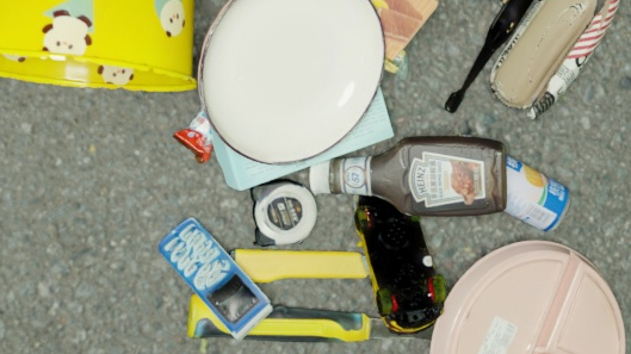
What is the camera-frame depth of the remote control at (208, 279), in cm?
107.8
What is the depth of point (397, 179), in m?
1.071
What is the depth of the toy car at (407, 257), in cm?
110.7
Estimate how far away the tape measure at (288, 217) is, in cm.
110.8
